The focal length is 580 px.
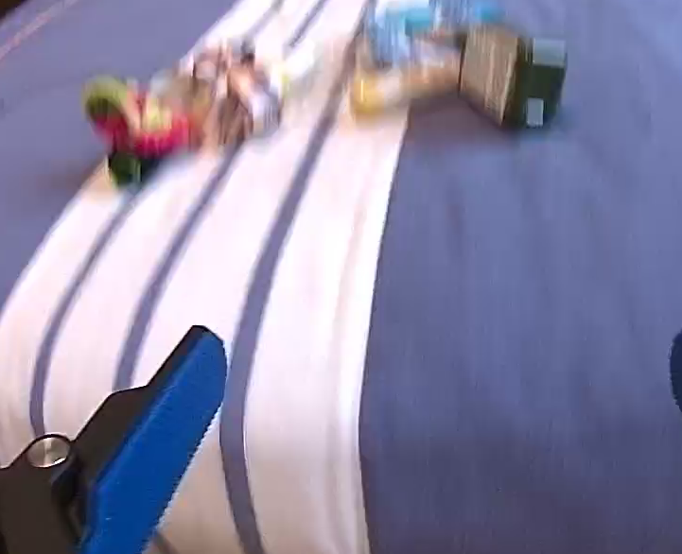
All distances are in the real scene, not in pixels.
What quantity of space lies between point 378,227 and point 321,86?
15.0 centimetres

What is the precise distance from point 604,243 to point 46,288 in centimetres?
26.4

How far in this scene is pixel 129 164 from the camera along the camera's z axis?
31.5cm

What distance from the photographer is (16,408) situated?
0.243 metres

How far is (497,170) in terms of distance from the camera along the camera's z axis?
245mm

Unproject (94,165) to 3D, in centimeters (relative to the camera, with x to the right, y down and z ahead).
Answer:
(-16.4, -6.6, 35.4)

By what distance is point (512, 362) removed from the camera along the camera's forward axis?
0.186 m

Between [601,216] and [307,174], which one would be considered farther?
[307,174]

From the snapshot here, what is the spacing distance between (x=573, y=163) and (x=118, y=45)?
0.469 meters

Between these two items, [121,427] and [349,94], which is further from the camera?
[349,94]

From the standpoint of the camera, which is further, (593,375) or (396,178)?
(396,178)

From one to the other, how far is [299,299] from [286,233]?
0.040m

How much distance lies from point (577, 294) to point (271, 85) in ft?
0.704

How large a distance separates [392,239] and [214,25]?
35.7 centimetres

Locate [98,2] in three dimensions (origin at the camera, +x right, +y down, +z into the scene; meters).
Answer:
(-0.347, -0.352, 0.685)

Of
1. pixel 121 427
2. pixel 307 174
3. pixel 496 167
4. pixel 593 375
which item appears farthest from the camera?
pixel 307 174

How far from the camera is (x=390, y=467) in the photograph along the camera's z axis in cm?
18.5

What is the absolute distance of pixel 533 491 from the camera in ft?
0.557

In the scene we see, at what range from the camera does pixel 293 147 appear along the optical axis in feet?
1.000

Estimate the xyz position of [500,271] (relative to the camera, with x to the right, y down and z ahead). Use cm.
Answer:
(5.8, -0.1, 20.9)

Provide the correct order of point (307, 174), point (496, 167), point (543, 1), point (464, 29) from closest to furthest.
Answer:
1. point (496, 167)
2. point (307, 174)
3. point (464, 29)
4. point (543, 1)

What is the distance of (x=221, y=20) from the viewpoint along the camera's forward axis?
49.3cm

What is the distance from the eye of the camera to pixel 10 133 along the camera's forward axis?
17.36 inches
